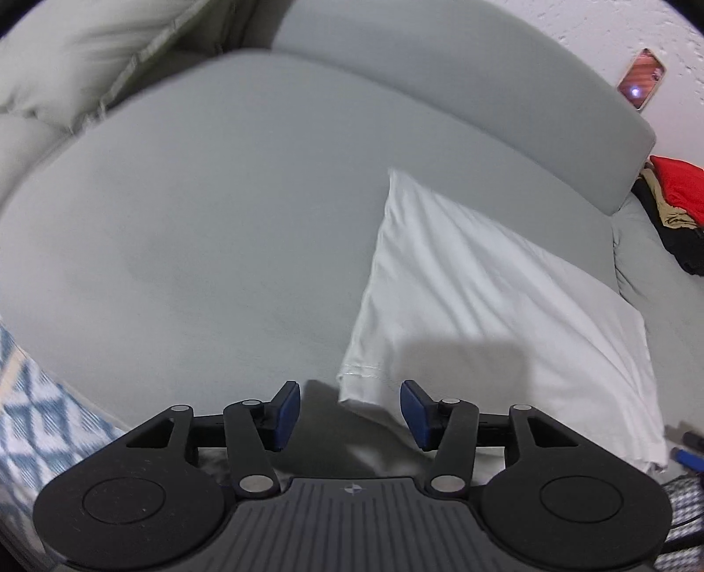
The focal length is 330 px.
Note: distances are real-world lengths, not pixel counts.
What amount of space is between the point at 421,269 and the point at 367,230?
0.051 m

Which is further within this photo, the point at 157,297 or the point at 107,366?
the point at 157,297

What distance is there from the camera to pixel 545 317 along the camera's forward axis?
250mm

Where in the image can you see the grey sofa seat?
[210, 220]

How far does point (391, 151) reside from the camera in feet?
1.016

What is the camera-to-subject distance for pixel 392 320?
0.684 ft

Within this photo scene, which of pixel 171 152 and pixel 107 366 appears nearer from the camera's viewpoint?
pixel 107 366

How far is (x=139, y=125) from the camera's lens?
0.241 meters

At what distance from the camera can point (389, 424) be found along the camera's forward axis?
17.5cm

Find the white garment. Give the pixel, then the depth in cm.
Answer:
[493, 298], 24.2 cm

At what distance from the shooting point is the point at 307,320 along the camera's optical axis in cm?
19.6

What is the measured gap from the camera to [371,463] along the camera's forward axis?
16.3 centimetres

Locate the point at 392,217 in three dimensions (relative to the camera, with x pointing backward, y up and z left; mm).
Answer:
(-254, 77, -28)

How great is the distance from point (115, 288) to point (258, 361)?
0.110 m

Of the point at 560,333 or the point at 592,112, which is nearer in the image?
the point at 560,333

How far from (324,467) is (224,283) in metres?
0.125

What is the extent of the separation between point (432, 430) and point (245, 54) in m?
0.564

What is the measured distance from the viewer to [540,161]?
0.510 m

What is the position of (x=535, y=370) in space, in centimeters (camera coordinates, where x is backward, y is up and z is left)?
(-21.8, -4.4, -13.5)
